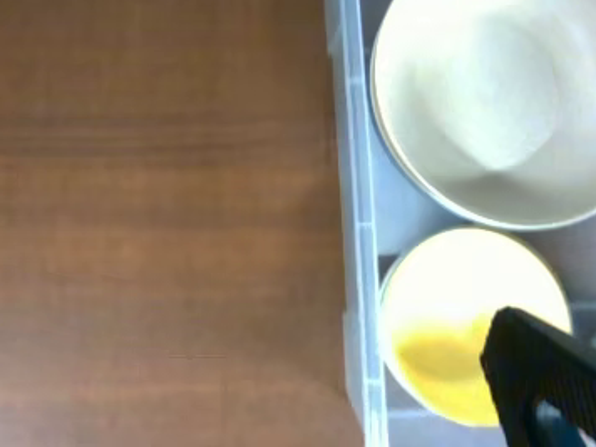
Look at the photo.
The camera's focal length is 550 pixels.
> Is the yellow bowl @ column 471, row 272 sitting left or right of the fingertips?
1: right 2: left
1: right
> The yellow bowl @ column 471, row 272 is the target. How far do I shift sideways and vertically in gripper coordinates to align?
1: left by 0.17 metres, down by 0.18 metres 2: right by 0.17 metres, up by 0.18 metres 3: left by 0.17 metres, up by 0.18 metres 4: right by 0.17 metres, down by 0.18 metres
4: right by 0.17 metres, down by 0.18 metres
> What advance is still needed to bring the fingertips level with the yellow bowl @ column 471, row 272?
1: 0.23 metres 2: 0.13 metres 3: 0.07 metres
1: 0.23 metres
